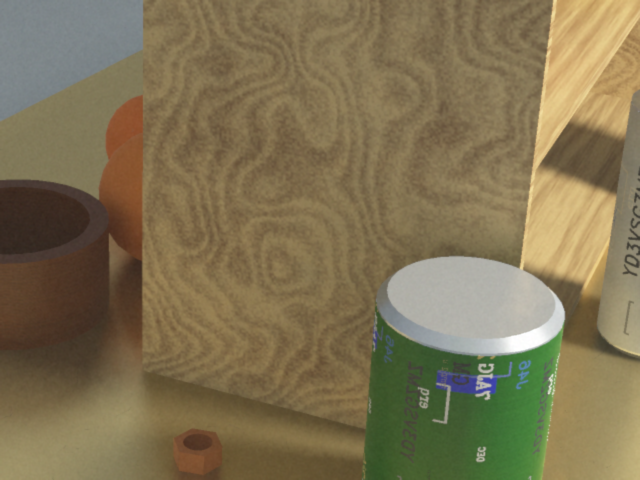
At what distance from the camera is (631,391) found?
767 millimetres

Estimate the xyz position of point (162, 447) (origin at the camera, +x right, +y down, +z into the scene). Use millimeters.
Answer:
(-71, 93, 704)

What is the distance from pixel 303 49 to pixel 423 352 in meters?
0.15

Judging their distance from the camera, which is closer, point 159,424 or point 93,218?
point 159,424

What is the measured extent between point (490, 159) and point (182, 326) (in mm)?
181

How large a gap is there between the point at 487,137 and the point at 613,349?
20.4 cm

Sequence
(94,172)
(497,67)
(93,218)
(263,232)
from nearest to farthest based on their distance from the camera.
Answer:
(497,67) → (263,232) → (93,218) → (94,172)

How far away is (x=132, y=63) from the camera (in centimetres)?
112.6

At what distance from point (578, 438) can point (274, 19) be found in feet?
0.79

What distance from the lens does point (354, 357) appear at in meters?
0.71

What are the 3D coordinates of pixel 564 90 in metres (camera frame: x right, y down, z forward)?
(0.111, -0.068, 0.715)

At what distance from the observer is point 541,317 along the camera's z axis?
0.60 m

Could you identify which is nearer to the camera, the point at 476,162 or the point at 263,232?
the point at 476,162

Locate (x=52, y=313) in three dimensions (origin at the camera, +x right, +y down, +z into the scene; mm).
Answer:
(-131, 36, 769)

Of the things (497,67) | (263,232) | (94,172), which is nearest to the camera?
(497,67)

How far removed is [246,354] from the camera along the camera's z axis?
2.407ft

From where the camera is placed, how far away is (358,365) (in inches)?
28.05

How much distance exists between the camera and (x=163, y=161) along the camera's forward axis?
2.317 feet

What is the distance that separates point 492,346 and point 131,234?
0.29 metres

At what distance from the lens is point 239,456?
0.70 meters

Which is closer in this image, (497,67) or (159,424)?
(497,67)

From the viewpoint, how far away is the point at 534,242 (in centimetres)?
89.2

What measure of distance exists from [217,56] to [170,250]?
0.332ft
